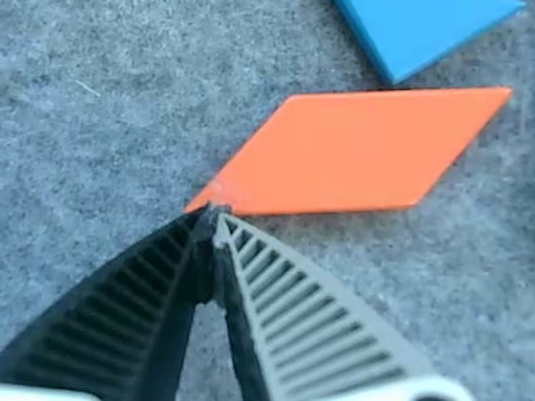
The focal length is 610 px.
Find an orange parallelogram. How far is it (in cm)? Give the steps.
Location: (352, 154)
Edge pixels: (346, 93), (350, 211)
Apparent size = √((350 − 346)² + (211 − 93)²) = 118 px
Real size ≈ 2.5 cm
Distance from the camera = focal length × real size / apparent size = 610 × 2.5 / 118 = 12.9 cm
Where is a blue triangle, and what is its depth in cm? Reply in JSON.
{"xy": [407, 14], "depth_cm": 13.0}
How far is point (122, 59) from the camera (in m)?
0.14
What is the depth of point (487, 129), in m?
0.14
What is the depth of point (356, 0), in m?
0.13
